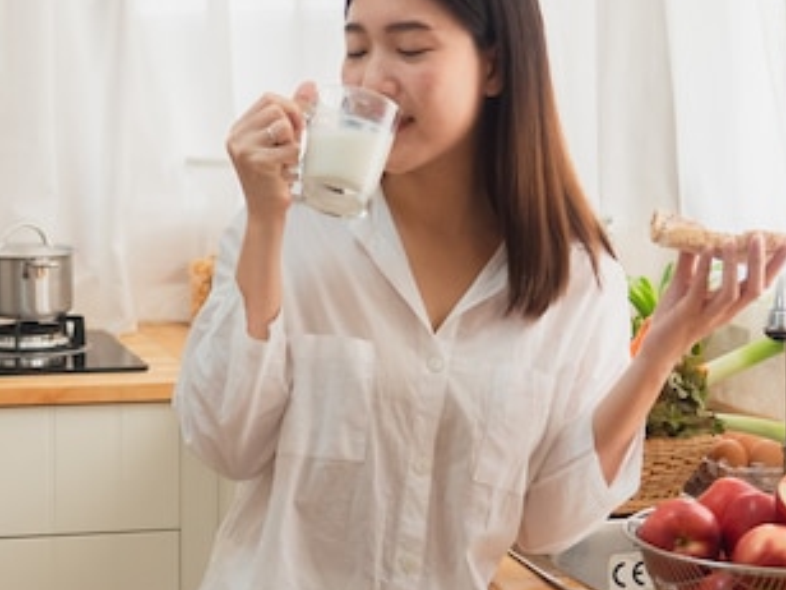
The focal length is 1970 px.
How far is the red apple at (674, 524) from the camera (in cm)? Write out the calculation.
Endpoints: (637, 529), (720, 529)
Actual size ≈ 8.0 cm
Apparent size = 720 - 637 = 83 px
Distance = focal length × actual size / apparent size = 1970 × 8.0 / 83 = 189.9 cm
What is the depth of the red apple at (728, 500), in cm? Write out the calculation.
Endpoints: (698, 501), (767, 496)
Actual size ≈ 6.8 cm
Apparent size = √((767 - 698)² + (501 - 496)²) = 69 px
Distance = focal length × actual size / apparent size = 1970 × 6.8 / 69 = 194.1 cm
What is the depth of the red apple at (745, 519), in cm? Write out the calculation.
Endpoints: (721, 538), (773, 496)
Actual size ≈ 6.4 cm
Apparent size = √((773 - 721)² + (538 - 496)²) = 67 px
Distance = focal length × actual size / apparent size = 1970 × 6.4 / 67 = 188.2 cm
